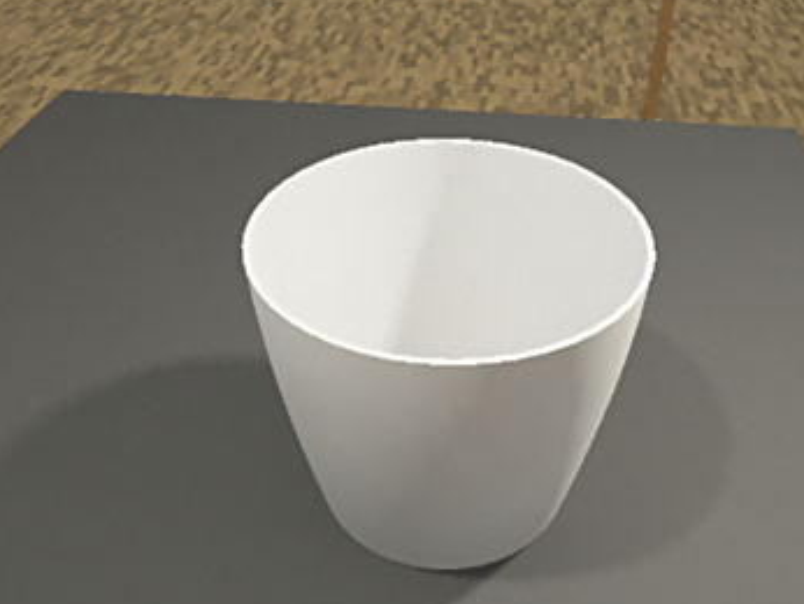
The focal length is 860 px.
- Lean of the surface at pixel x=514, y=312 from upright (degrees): 10 degrees
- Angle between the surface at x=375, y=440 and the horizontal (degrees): 82 degrees
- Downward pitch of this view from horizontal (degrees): 37 degrees
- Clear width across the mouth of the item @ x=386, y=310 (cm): 23cm
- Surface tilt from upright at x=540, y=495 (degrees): 11 degrees
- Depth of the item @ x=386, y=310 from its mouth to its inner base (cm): 20cm
